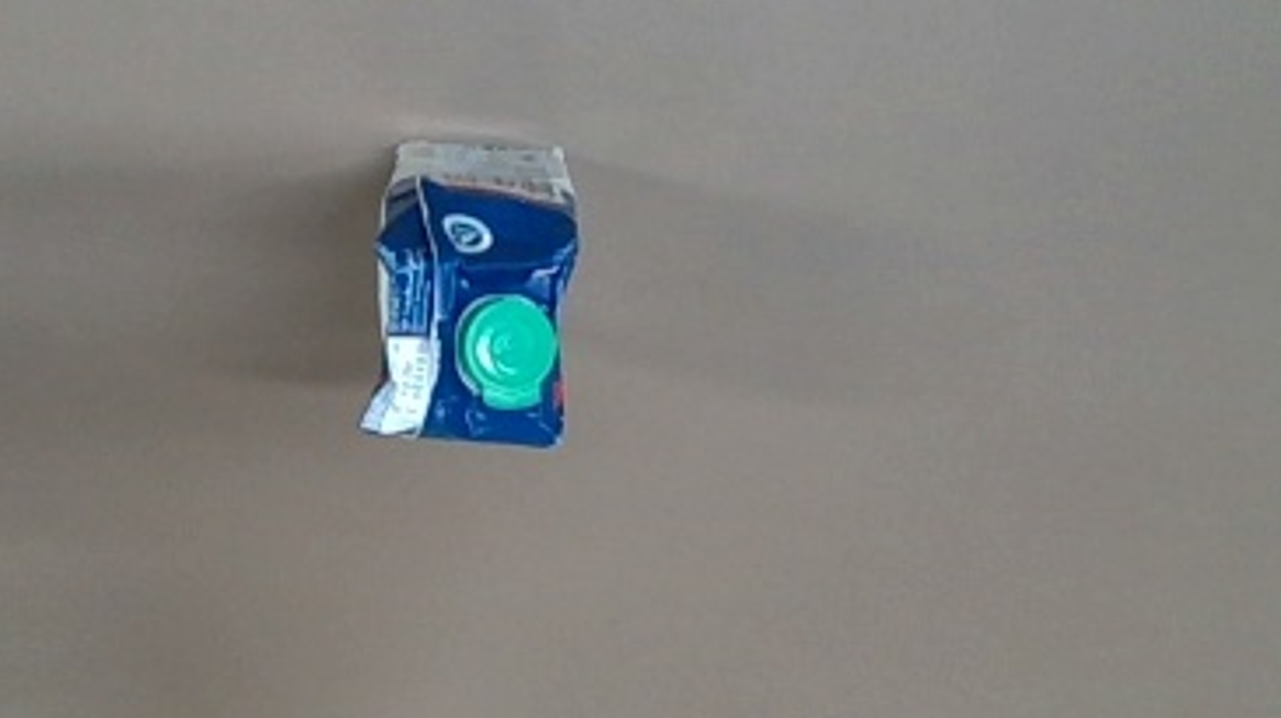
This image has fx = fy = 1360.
Input: I'm curious how wide the green cap is. Reply in plain English.
Output: 3.1 centimetres or so.
Input: How much distance separates the camera from the green cap? Reply in plain English.
Output: That's 42.8 centimetres.
